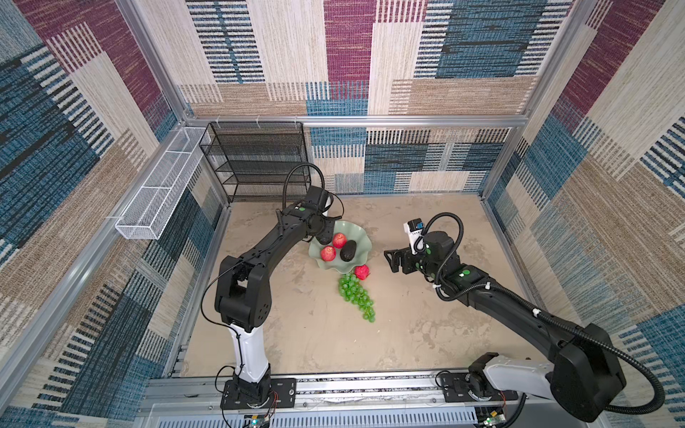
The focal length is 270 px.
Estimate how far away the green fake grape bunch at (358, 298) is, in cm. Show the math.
Real size ≈ 17.6 cm
Opposite edges: (342, 276), (375, 319)
Apparent size = √((375 − 342)² + (319 − 276)²) = 54 px
Distance from the camera = focal length × real size / apparent size = 270 × 17.6 / 54 = 88.0 cm
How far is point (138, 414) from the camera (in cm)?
72.7
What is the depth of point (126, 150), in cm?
71.2
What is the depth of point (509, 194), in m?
1.097
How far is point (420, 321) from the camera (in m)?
0.878
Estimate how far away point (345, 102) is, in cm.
93.5
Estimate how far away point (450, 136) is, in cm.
105.6
